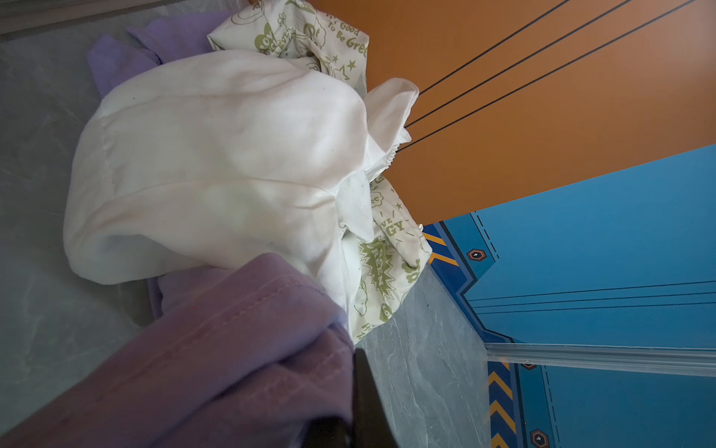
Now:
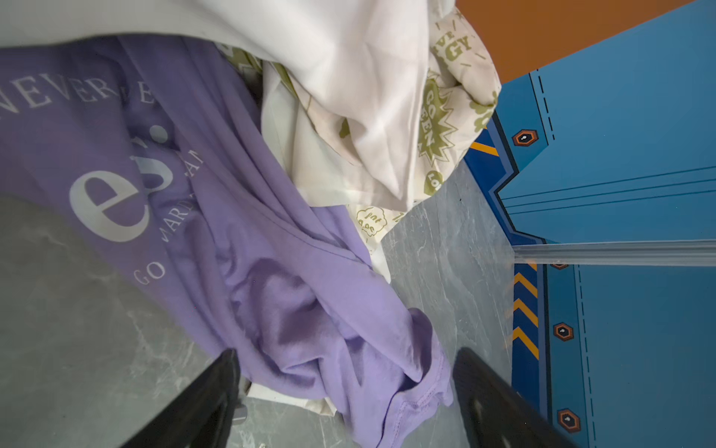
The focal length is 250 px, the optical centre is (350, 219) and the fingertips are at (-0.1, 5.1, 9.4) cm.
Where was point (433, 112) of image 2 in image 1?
[382, 263]
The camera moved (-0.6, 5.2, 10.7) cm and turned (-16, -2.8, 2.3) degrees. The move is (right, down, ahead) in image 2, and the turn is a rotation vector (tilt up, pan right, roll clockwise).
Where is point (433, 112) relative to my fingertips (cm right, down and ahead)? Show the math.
Match in image 1: (382, 263)
Lens distortion: small, but non-square pixels can throw off triangulation
Depth by eye ≈ 20.4 cm
Right of the camera ≈ 6.8 cm
Down from the camera ≈ -8.2 cm
From the fingertips = (right, down, depth) − fingertips = (6.8, -8.2, 20.4) − (-0.1, 5.1, 9.4) = (6.9, -13.3, 11.0) cm
Is that point where the fingertips would close? no
